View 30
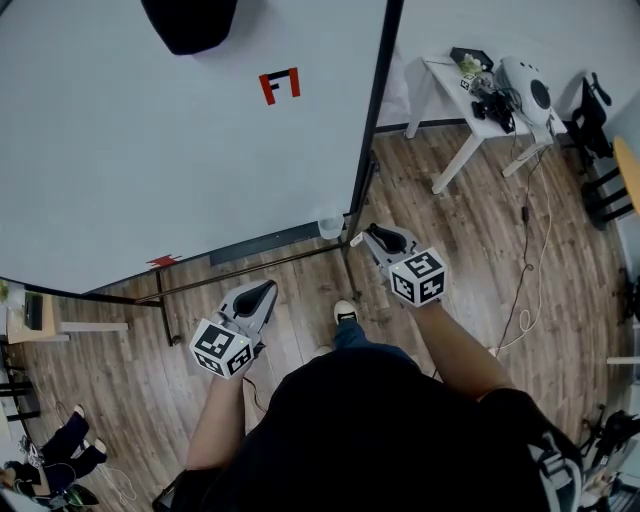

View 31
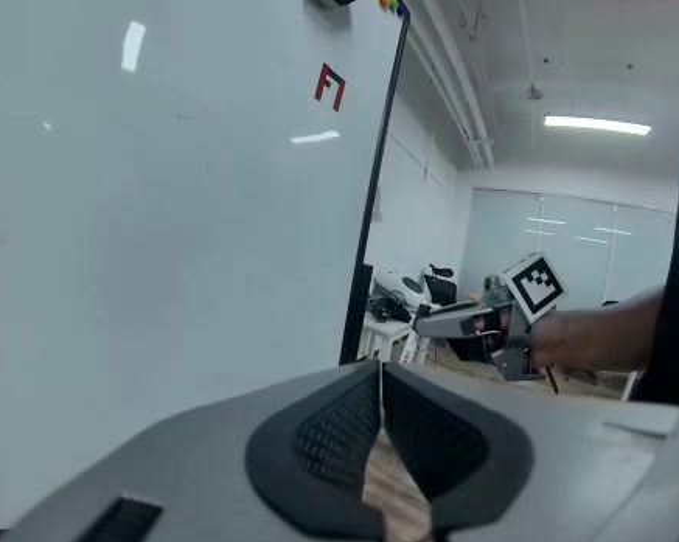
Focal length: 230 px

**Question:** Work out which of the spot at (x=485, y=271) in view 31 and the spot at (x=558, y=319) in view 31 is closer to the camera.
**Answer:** spot at (x=558, y=319) in view 31

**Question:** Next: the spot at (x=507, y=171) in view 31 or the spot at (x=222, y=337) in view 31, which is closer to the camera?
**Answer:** spot at (x=222, y=337) in view 31

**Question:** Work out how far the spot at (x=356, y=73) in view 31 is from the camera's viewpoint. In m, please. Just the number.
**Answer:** 0.29

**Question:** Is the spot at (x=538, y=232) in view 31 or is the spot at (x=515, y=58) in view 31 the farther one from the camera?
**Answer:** spot at (x=538, y=232) in view 31

